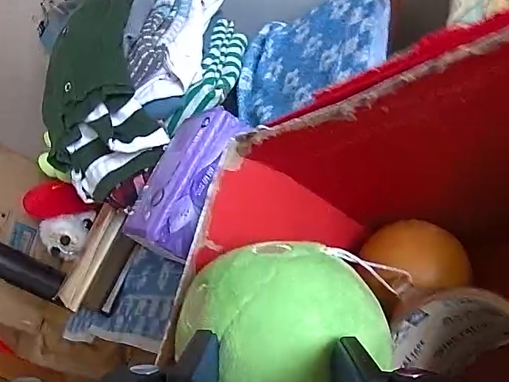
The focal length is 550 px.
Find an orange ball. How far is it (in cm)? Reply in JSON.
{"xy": [416, 245], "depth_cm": 23.1}
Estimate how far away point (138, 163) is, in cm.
61.3
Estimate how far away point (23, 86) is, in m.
1.252
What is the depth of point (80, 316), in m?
0.751
